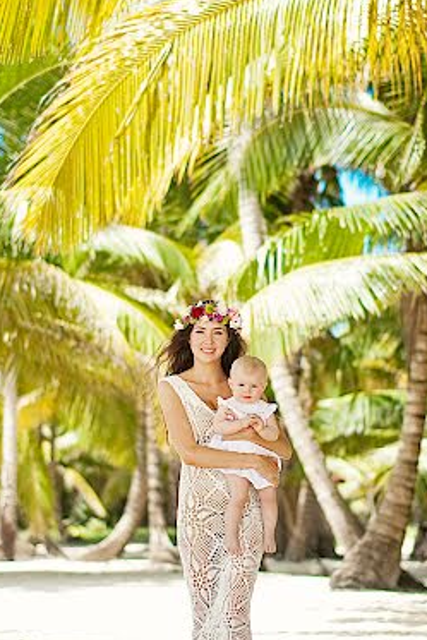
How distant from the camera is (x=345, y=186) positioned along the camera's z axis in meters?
19.0

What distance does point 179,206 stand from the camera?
74.1 ft

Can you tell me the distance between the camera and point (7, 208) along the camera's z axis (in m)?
13.3

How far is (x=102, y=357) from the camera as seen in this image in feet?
56.4

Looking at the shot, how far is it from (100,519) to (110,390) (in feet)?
83.8

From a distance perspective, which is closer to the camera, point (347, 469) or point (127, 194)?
point (127, 194)

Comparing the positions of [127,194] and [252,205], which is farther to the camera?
[252,205]

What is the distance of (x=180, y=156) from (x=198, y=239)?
17.2 meters

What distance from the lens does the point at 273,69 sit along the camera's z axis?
790 cm

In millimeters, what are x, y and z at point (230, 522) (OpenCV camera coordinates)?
(65, 773, 5016)

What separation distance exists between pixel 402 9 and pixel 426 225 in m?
5.83

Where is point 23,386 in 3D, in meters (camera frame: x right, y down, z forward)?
(-3.30, 1.16, 22.64)

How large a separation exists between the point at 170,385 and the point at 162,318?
552 inches

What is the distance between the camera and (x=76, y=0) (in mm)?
6908

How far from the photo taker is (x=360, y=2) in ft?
24.2

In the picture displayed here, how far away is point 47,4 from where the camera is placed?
22.4 feet

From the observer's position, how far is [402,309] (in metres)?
15.6

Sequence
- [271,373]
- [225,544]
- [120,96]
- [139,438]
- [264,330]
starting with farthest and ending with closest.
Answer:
[139,438], [271,373], [264,330], [120,96], [225,544]

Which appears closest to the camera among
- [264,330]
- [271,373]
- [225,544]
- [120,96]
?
[225,544]

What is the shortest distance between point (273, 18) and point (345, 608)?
21.5ft

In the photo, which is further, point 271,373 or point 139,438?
point 139,438

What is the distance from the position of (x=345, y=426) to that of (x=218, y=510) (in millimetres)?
17667

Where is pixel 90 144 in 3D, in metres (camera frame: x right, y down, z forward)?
(-0.71, -1.00, 7.47)
